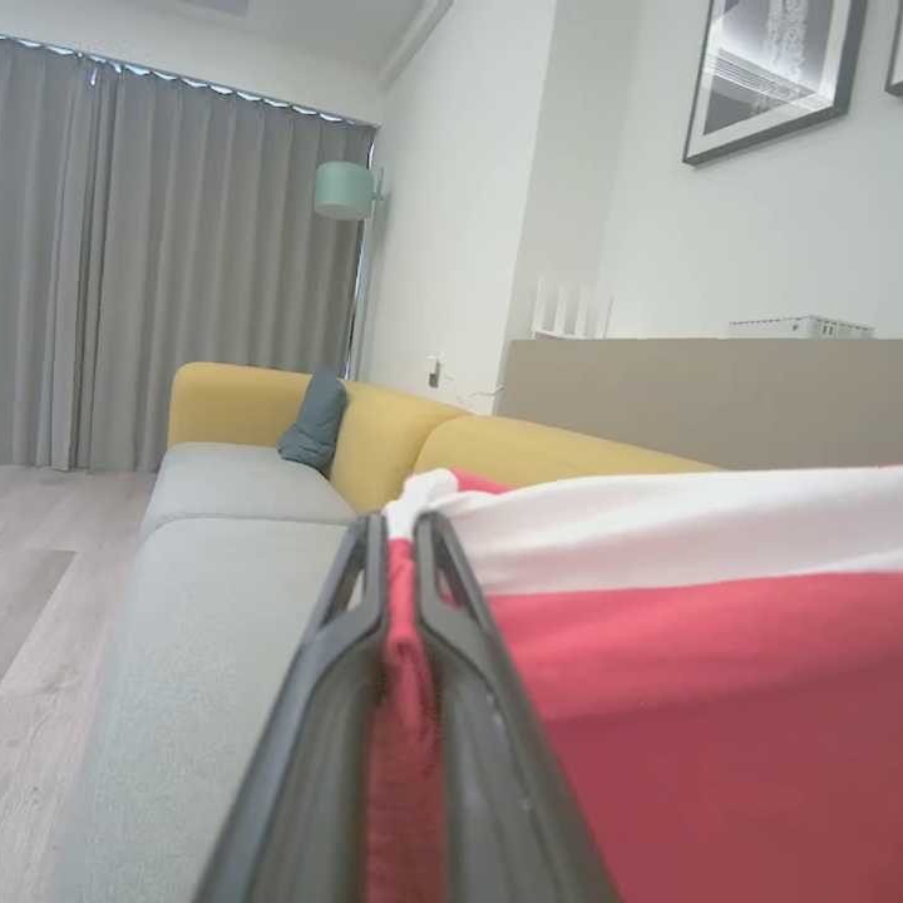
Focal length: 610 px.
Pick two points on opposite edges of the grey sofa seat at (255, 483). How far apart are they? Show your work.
True span ≈ 53.9 cm
Edge pixels: (155, 489), (326, 480)
Apparent span = sqrt((326 - 155)^2 + (489 - 480)^2) = 171 px
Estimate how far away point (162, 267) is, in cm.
324.0
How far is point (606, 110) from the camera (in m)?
1.740
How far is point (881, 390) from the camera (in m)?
0.784
